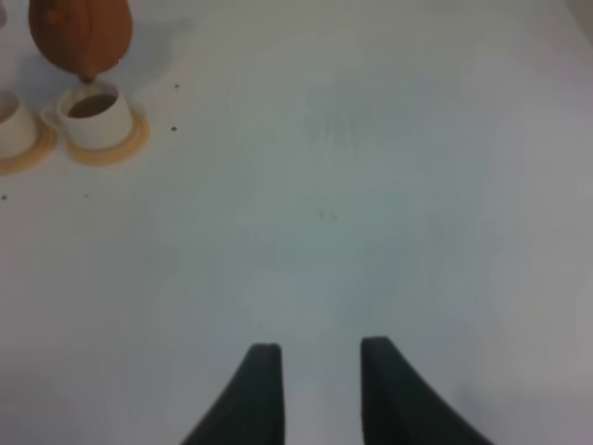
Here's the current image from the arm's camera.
The filled teacup less wide than 10 centimetres? Return JSON.
=> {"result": true}
How far away from the viewer does the teapot sit (centimetres)? Return JSON.
=> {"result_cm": 41.2}
what depth is the filled teacup at
Report lengths in centimetres. Return JSON.
=> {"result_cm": 46.7}
